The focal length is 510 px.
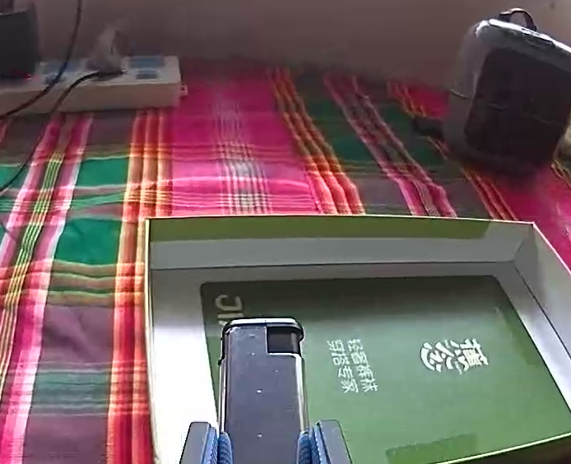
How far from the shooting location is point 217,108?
1.470 feet

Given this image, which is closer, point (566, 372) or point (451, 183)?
point (566, 372)

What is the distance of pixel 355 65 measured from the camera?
574 millimetres

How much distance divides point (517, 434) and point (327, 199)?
7.81 inches

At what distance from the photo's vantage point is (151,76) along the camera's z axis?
426 mm

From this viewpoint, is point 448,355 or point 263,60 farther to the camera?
point 263,60

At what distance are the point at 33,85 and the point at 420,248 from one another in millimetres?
349

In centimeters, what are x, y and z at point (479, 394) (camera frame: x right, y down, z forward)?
(9.9, 7.9, 23.4)

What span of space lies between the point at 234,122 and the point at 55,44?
24.9 centimetres

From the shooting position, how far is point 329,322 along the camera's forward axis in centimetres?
25.6

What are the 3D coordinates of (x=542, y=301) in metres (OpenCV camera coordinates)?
(0.166, 0.040, 0.295)

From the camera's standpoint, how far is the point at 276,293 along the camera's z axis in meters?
0.267

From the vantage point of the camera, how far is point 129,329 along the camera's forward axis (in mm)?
235

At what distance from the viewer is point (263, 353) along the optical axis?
0.133 meters

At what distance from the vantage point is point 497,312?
0.935 feet

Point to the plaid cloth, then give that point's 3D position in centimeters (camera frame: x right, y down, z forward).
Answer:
[14, 406], at (-11.8, 7.3, 18.8)

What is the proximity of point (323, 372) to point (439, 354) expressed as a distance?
2.60 inches

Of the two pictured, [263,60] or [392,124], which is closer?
[392,124]
